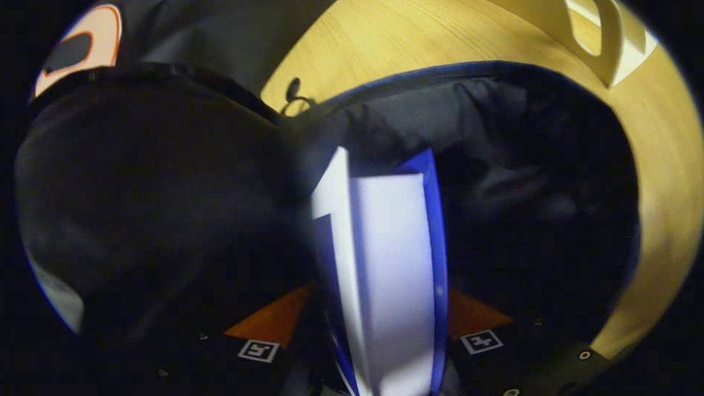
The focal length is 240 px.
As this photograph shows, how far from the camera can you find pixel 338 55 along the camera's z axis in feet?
0.99

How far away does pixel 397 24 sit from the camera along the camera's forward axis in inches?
8.52

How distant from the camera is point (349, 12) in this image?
27.8 centimetres

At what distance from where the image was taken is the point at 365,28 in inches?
10.13

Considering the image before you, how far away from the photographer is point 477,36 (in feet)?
0.49

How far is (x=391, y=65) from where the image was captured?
0.23 m

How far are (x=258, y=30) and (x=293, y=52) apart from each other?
111 millimetres

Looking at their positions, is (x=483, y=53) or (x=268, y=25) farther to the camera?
(x=268, y=25)

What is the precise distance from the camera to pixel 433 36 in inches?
7.31

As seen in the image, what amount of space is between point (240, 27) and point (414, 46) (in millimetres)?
334

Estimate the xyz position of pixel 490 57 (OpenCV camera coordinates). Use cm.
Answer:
(12.7, -14.4, 14.8)

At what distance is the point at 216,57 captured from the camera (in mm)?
330

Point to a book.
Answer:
(390, 267)

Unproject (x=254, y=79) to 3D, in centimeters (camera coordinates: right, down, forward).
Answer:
(-24.0, -32.2, 46.2)

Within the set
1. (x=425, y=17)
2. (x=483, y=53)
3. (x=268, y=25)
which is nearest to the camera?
(x=483, y=53)

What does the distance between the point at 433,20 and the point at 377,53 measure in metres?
0.09

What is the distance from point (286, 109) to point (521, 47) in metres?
0.41
